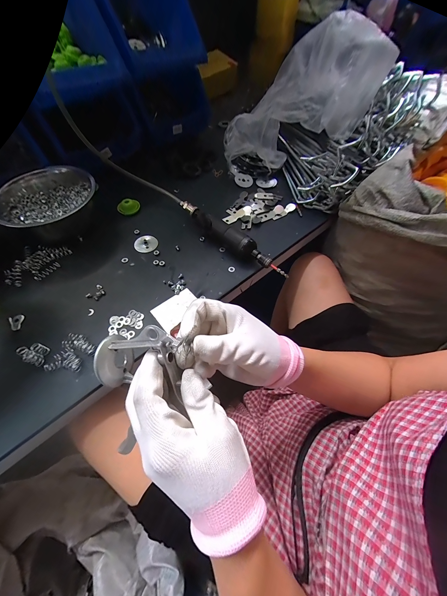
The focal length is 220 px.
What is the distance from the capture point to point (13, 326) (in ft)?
1.12

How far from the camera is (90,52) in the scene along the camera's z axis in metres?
0.50

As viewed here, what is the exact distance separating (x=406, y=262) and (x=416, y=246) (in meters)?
0.04

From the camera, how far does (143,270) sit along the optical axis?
0.42 m

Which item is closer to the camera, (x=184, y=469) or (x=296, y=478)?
(x=184, y=469)

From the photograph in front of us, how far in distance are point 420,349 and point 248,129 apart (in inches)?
27.35

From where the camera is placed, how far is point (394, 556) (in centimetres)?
15.7

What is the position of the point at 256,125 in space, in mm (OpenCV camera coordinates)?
(79, -429, 568)

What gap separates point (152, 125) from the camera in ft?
1.96

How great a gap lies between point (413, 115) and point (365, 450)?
0.64 metres

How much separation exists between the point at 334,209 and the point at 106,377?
0.54 meters

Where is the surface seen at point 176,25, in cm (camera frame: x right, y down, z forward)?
(-12.3, -68.8, 58.0)

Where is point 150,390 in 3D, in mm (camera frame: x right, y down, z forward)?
(-53, 67, 155)

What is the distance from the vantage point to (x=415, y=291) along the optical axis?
1.432 feet

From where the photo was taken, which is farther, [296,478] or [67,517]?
[67,517]

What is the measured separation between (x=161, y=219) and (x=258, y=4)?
118.0cm

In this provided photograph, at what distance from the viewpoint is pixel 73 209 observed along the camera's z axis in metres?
0.45

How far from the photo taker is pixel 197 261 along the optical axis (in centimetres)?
43.8

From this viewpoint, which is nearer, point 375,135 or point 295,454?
point 295,454

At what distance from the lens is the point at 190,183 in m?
0.60

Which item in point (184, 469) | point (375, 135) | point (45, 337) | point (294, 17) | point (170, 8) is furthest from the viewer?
point (294, 17)

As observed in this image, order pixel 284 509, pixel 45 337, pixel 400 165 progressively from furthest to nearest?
pixel 400 165
pixel 45 337
pixel 284 509

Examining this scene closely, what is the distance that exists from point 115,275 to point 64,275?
0.09 meters
